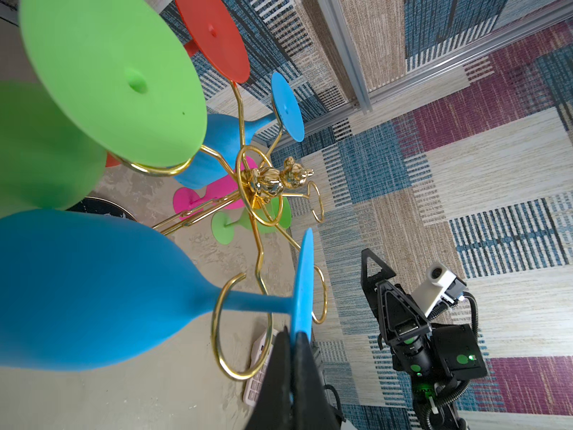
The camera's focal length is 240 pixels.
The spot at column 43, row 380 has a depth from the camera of 27.9 cm.
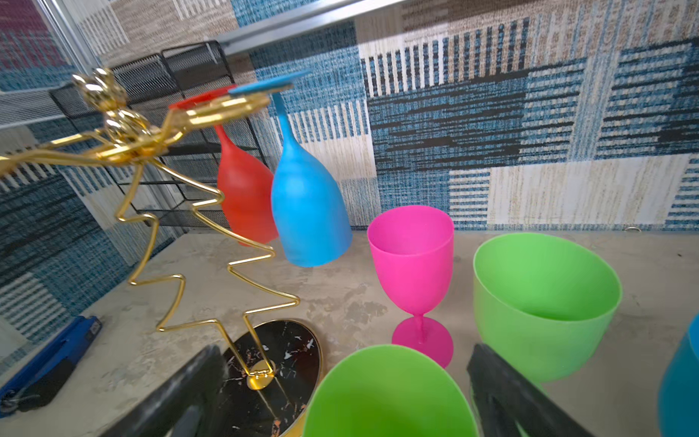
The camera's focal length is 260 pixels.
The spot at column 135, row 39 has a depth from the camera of 53.3 cm.
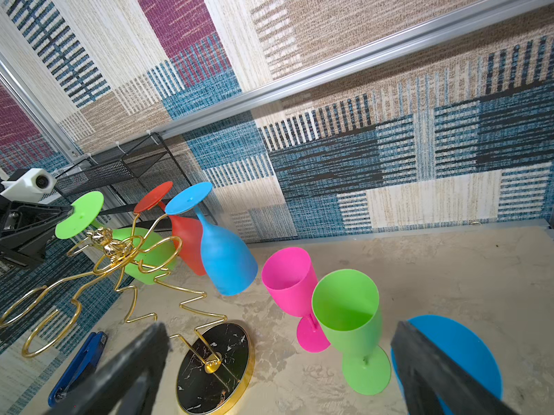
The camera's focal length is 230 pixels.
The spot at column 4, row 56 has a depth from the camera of 63.2 cm.
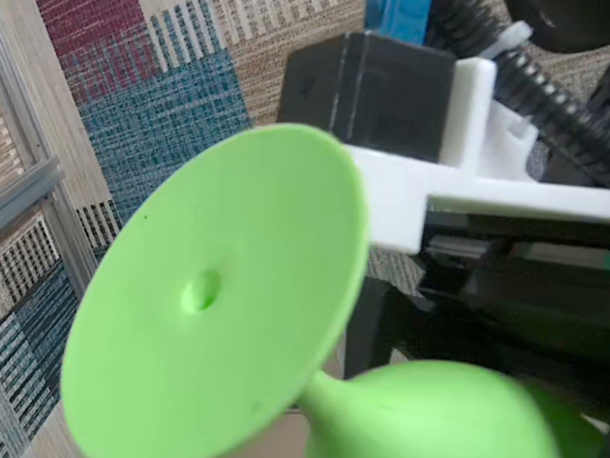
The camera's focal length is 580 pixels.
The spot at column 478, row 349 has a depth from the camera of 22.4 cm.
